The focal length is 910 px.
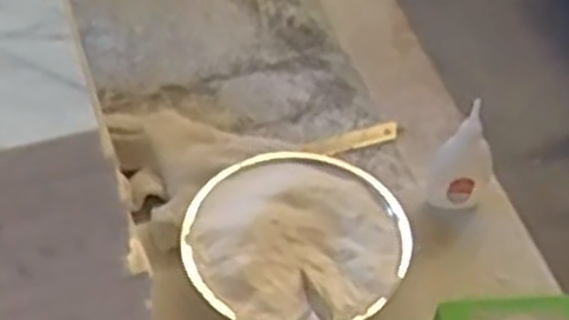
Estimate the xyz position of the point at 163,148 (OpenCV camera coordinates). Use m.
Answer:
(-0.092, -0.009, 0.697)

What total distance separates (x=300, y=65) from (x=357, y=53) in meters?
0.058

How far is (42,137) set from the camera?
0.354 meters

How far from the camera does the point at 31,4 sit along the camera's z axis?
406 millimetres

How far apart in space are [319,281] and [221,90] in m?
0.246

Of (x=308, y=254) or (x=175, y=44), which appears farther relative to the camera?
(x=175, y=44)

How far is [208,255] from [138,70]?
249mm

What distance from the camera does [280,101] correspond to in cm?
77.6

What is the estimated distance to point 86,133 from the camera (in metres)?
0.359

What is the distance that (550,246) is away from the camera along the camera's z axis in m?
1.727

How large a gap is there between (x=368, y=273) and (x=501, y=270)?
10.8 cm

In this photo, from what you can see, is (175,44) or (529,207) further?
(529,207)

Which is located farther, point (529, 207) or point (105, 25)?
point (529, 207)

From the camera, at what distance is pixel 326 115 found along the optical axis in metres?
0.765

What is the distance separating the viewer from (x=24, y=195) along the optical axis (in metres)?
0.375

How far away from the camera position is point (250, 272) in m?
0.593

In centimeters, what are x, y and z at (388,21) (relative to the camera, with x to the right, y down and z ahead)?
(9.8, -13.1, 87.1)

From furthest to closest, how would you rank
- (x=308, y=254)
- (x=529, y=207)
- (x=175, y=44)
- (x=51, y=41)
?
(x=529, y=207) > (x=175, y=44) > (x=308, y=254) > (x=51, y=41)

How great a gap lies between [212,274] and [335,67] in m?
0.286

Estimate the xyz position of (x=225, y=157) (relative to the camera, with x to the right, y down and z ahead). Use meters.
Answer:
(-0.046, -0.002, 0.699)

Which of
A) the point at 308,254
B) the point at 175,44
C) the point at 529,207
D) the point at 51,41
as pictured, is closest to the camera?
the point at 51,41

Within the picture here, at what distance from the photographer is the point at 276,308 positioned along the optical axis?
0.583 metres

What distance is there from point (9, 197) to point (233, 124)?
1.269 feet
